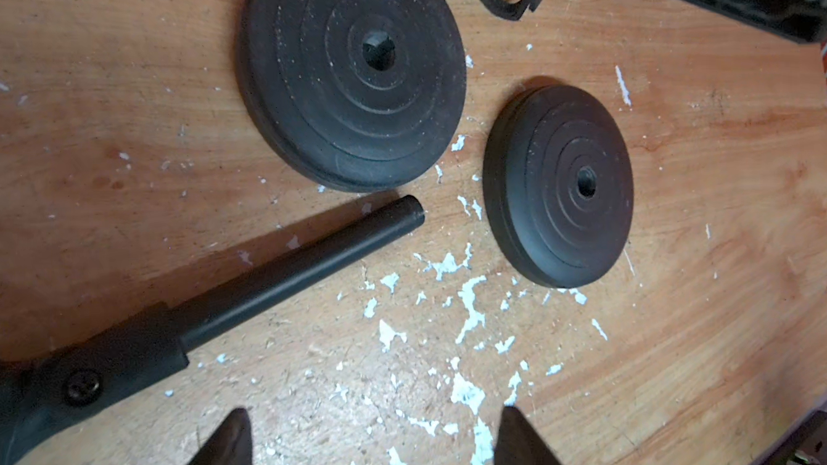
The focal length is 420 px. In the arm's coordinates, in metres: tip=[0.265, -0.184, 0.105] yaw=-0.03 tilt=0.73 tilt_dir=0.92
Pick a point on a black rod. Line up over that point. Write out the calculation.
Black rod: pixel (252, 293)
Spot straight below the gripper: (273, 343)
Error right in the picture ≈ -0.014 m
Error up in the picture ≈ 0.022 m
Picture right, in the arm's axes = (cos(yaw), sin(yaw)) = (cos(-0.03), sin(-0.03)) = (1.000, -0.030)
Picture up, in the arm's axes = (-sin(yaw), cos(yaw)) = (0.030, 1.000)
Move = error right · picture right + error up · picture up = -0.014 · (1.000, -0.030) + 0.022 · (0.030, 1.000) = (-0.013, 0.022) m
Goal = tip + move = (0.265, -0.184) + (-0.013, 0.022) = (0.252, -0.162) m
Distance to move = √((-0.013)² + 0.022²) = 0.026 m
Lined up before moving (within 0.02 m)? 0.026 ≥ 0.02, so no
